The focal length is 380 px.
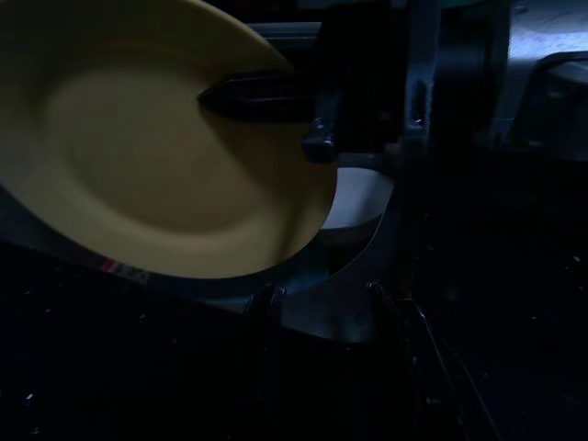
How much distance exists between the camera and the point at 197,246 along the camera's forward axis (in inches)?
11.16

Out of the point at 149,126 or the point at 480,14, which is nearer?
the point at 480,14

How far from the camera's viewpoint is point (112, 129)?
22.2 cm

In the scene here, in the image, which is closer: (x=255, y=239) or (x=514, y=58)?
(x=514, y=58)

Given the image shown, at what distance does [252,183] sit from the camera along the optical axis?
0.801 ft

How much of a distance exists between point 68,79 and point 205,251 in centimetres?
14.0

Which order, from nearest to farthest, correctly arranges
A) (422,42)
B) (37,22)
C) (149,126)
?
(422,42) → (37,22) → (149,126)

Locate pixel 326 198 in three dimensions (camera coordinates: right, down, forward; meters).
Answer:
(0.014, -0.011, 0.218)

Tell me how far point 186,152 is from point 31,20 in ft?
0.312

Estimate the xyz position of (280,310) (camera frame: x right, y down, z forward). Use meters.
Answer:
(-0.006, 0.025, 0.101)

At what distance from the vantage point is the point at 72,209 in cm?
23.8

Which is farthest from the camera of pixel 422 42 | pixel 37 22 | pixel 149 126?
pixel 149 126

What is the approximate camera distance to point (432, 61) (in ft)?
0.443

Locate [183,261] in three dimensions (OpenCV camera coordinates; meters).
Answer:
(-0.091, 0.033, 0.282)

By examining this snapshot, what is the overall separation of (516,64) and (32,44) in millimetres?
229

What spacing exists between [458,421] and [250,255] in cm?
21.3

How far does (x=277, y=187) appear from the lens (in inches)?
9.47

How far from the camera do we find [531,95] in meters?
0.145

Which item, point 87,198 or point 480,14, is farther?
point 87,198

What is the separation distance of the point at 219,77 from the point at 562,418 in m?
0.192

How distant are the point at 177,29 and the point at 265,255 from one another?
0.491 ft

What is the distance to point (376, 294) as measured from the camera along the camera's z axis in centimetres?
10.7

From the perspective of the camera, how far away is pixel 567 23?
13.2cm
